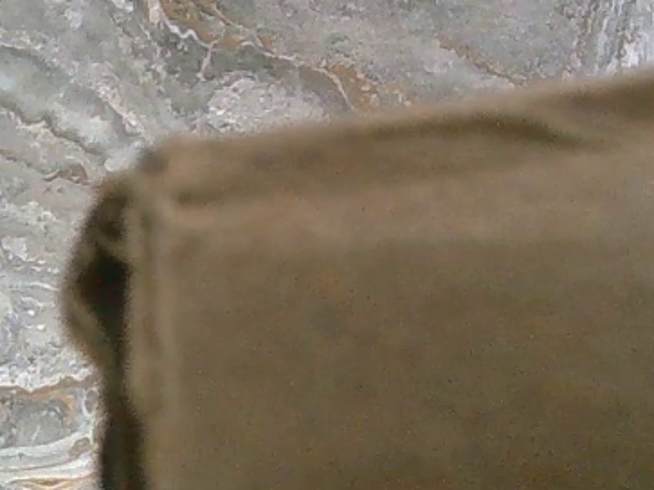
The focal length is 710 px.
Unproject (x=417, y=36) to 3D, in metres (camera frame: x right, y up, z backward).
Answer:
(0.040, 0.092, -0.310)

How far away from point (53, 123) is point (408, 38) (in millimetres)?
154

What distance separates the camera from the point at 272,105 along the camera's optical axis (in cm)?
28.8

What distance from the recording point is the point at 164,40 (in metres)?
0.264

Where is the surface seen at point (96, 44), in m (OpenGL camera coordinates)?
(-0.085, 0.074, -0.254)

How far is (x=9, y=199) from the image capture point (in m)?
0.252

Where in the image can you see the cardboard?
(489,368)

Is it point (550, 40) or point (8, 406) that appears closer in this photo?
point (8, 406)

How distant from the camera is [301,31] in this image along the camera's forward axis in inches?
11.29

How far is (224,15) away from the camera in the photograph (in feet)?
0.891

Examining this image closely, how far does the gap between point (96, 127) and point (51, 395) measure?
0.106 m

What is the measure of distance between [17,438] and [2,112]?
125 millimetres

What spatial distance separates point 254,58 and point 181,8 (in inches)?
1.38

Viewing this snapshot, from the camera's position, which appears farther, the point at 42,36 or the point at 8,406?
the point at 8,406

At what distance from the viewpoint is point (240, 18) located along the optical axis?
0.275 m

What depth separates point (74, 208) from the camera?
263mm

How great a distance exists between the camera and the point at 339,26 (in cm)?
29.3
